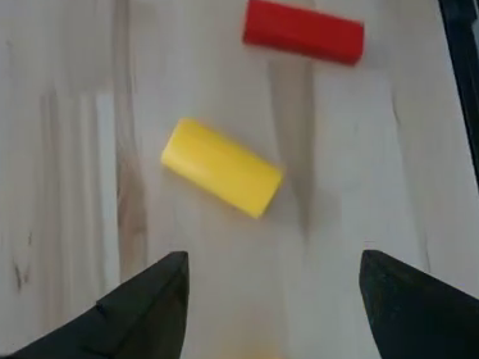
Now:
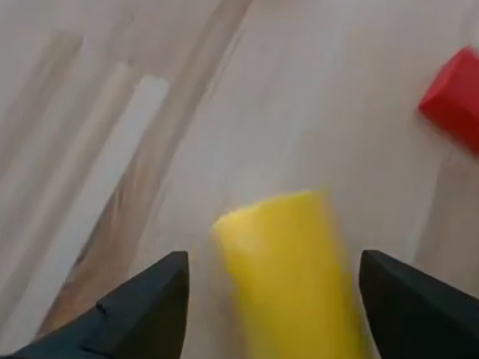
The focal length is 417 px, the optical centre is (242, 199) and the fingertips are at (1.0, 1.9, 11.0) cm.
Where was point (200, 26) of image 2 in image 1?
[109, 51]
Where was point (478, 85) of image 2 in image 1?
[263, 17]
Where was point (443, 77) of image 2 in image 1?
[245, 19]
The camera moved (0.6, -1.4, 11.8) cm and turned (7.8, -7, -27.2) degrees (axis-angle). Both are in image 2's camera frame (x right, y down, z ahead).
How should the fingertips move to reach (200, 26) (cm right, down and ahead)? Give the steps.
In image 1: (109, 51)
Lens distortion: small
Corrected for the turn = (109, 51) rotated by (-7.8, 7, 27.2) degrees = (230, 83)
Parallax in y = 83 - 26 = 57 px
Pixels from centre = 83 - 199 = -116 px
Depth = (focal length * move down - pixels from centre * move ahead) / parallax = (417 * (-1.4) - (-116) * 11.8) / 57 = (-583.8 - (-1368.8)) / 57 = 785 / 57 = 13.8 cm
Right of the camera = (x - centre x) * depth / focal length = (200 - 242) * 13.8 / 417 = -1.4 cm
Down from the camera = (y - centre y) * depth / focal length = (26 - 199) * 13.8 / 417 = -5.7 cm
From the fingertips = (right, down, depth) - fingertips = (-1.4, -5.7, 13.8) - (1.0, 1.9, 11.0) = (-2.4, -7.6, 2.8) cm
If I closed now, would that point be between the fingertips? no
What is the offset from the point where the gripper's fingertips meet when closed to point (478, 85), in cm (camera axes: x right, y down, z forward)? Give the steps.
In image 1: (263, 17)
Lens distortion: small
Corrected for the turn = (263, 17) rotated by (-7.8, 7, 27.2) degrees = (378, 116)
Parallax in x = 378 - 478 = -100 px
Pixels from centre = 378 - 242 = 136 px
Depth = (focal length * move right - pixels from centre * move ahead) / parallax = (417 * 0.6 - 136 * 11.8) / (-100) = (250.2 - 1604.8) / (-100) = -1354.6 / (-100) = 13.5 cm
Right of the camera = (x - centre x) * depth / focal length = (478 - 242) * 13.5 / 417 = 7.6 cm
Down from the camera = (y - centre y) * depth / focal length = (85 - 199) * 13.5 / 417 = -3.7 cm
From the fingertips = (right, down, depth) - fingertips = (7.6, -3.7, 13.5) - (1.0, 1.9, 11.0) = (6.6, -5.6, 2.5) cm
If I closed now, would that point be between the fingertips? no
